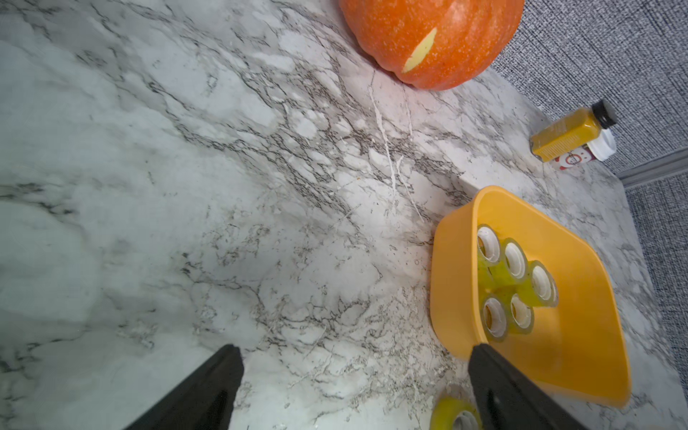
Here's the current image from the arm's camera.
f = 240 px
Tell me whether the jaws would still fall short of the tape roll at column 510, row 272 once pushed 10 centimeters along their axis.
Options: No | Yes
Yes
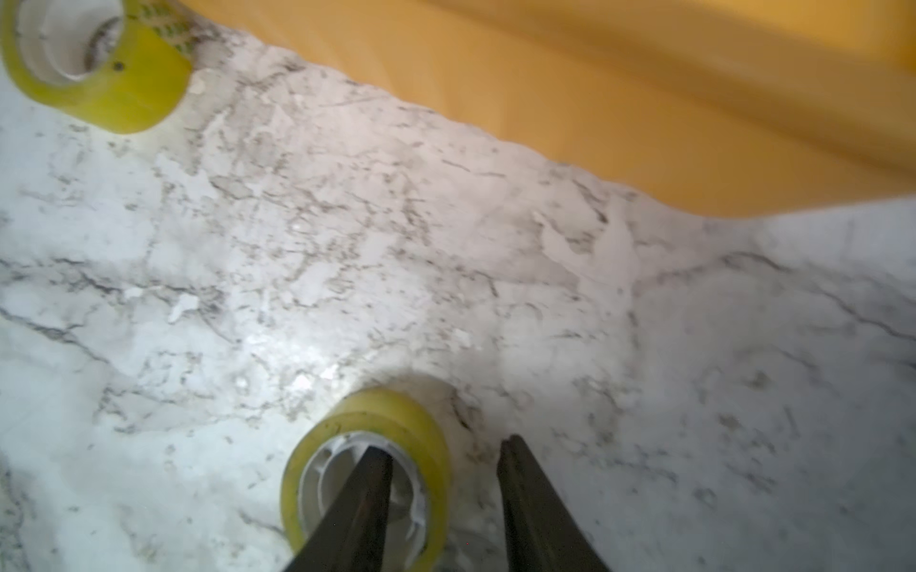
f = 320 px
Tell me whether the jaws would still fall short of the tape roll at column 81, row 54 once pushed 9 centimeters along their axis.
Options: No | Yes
No
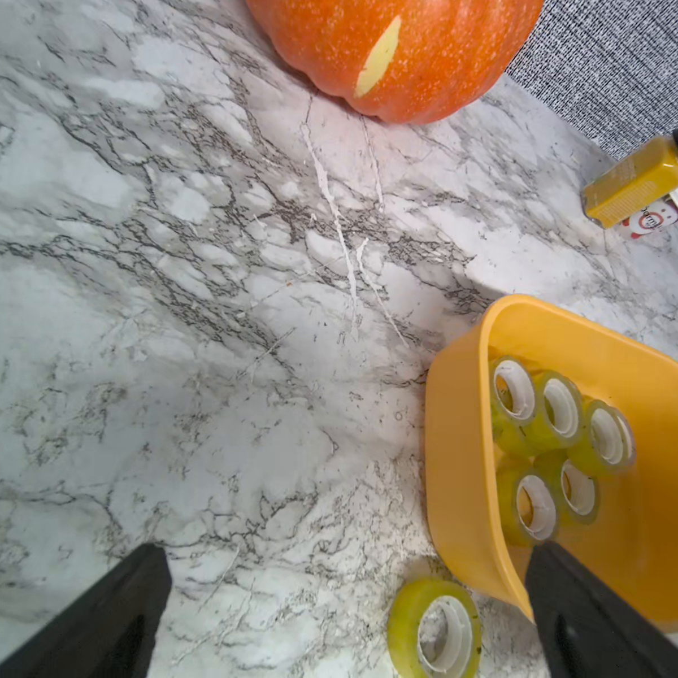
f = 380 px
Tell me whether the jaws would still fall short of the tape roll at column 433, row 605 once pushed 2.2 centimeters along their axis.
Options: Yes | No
Yes
